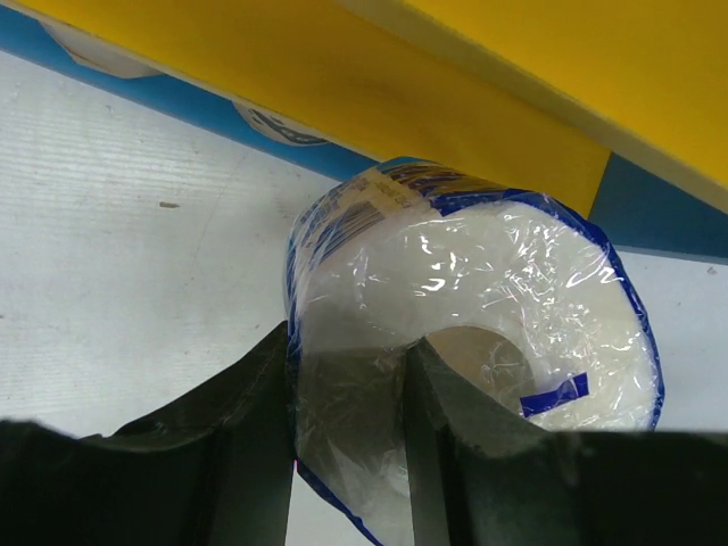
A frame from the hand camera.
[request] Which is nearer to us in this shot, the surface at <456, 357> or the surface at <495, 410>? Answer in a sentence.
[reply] Between the surface at <456, 357> and the surface at <495, 410>, the one closer to the camera is the surface at <495, 410>.
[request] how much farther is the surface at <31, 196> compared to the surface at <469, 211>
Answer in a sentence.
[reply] The surface at <31, 196> is more remote from the camera than the surface at <469, 211> by 19.3 cm.
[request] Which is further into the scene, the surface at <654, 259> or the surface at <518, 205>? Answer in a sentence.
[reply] Of the two, the surface at <654, 259> and the surface at <518, 205>, the farther is the surface at <654, 259>.
